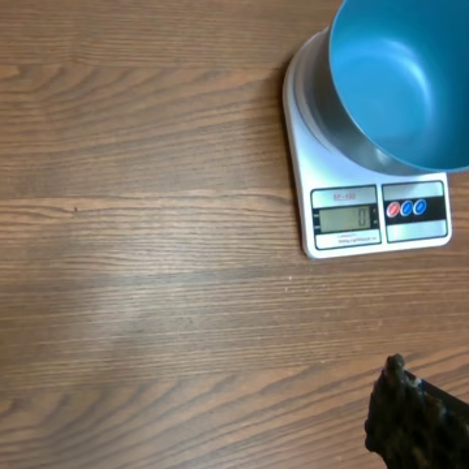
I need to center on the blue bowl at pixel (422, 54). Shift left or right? right
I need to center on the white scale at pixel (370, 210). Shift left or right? right
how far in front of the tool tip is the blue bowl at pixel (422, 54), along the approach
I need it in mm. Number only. 354
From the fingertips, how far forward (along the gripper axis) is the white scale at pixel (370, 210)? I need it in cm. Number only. 29.0
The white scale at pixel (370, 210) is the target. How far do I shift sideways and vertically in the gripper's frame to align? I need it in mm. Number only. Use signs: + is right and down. (180, 79)
